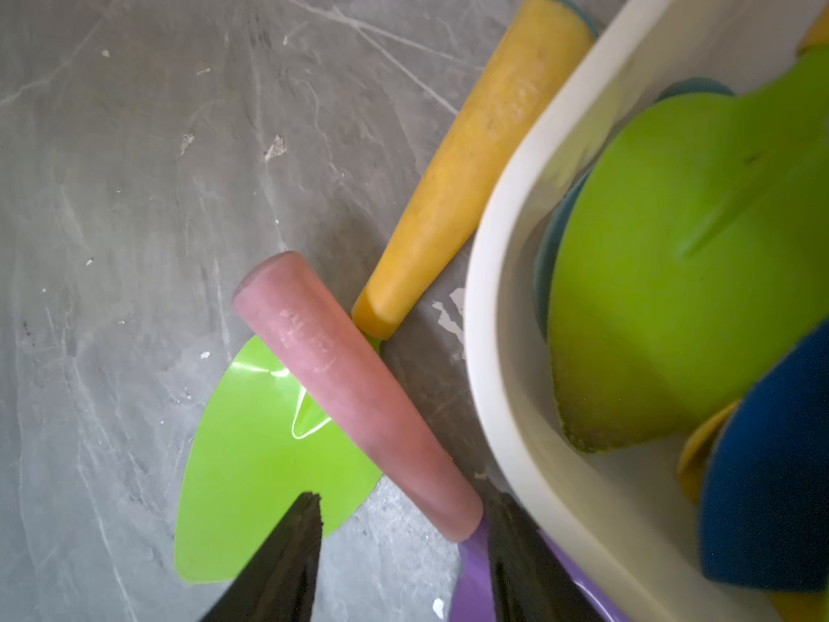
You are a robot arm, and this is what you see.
distance gripper fingertips→the pink shovel @ <353, 387>?
A: 2.1cm
B: 1.3cm
C: 3.4cm
-> C
How far does the hand have to reach forward to get level with the green shovel @ <256, 473>?
A: 4.0cm
B: 2.2cm
C: 13.3cm
D: 7.3cm
-> A
left or right of the gripper, the green shovel @ <256, 473>?
A: left
B: right
-> A
